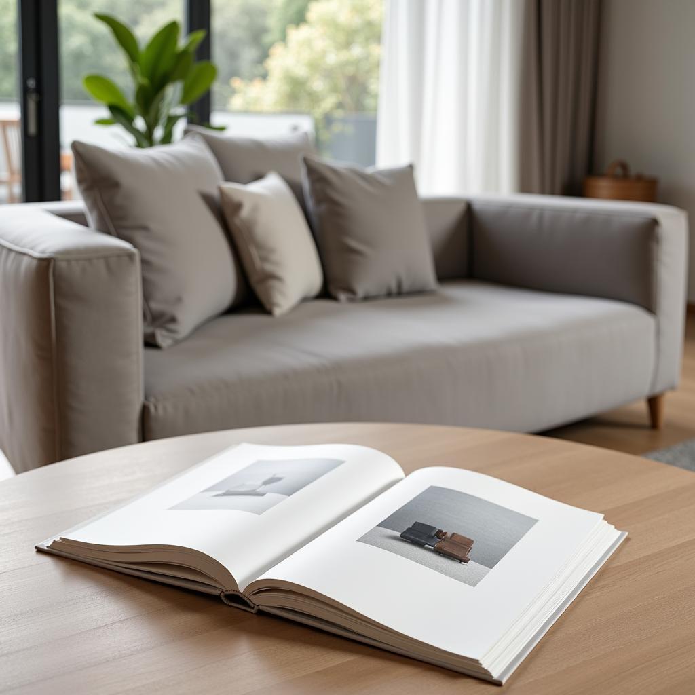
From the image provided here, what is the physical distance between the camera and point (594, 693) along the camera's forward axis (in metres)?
0.68

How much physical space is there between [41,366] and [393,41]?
10.2ft

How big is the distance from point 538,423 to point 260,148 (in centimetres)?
109

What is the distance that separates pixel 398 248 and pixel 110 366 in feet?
3.75

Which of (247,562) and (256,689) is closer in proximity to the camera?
(256,689)

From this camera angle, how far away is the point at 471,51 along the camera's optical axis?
14.7 feet

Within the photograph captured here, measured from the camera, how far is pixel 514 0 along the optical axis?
4.49 metres

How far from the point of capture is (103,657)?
71 centimetres

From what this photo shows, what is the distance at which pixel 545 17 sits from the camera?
4629 millimetres

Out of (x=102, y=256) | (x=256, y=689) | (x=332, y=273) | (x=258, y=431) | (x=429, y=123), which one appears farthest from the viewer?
(x=429, y=123)

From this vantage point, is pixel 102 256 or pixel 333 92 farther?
pixel 333 92

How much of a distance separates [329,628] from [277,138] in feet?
7.16

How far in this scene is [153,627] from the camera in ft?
2.47

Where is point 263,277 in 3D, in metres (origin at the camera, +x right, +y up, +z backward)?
(-0.21, 0.18, -2.34)

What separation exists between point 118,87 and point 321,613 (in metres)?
3.14

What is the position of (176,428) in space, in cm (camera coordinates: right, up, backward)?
(-32, -15, -176)

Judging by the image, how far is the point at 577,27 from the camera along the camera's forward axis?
190 inches

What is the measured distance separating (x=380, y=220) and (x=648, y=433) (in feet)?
3.41

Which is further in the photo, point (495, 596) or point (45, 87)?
point (45, 87)

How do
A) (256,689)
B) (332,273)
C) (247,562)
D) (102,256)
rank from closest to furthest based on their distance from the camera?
1. (256,689)
2. (247,562)
3. (102,256)
4. (332,273)

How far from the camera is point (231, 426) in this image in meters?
1.83

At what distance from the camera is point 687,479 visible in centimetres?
112

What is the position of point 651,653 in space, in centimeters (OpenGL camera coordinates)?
(24, -24, -73)
